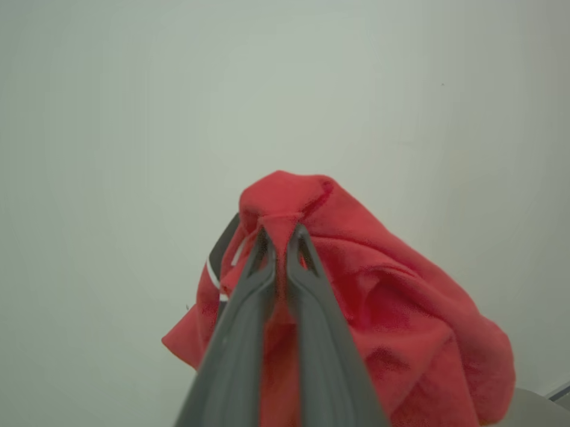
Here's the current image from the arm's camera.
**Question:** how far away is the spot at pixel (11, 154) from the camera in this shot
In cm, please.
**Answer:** about 35.4 cm

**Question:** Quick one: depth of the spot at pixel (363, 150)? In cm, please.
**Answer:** about 55.5 cm

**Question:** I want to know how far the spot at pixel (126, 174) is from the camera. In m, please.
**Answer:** about 0.408 m

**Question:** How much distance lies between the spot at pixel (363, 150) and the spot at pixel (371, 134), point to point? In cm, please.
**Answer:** about 3.5 cm

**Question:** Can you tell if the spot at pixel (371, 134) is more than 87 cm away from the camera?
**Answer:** no

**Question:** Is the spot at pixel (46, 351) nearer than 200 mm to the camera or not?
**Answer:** no

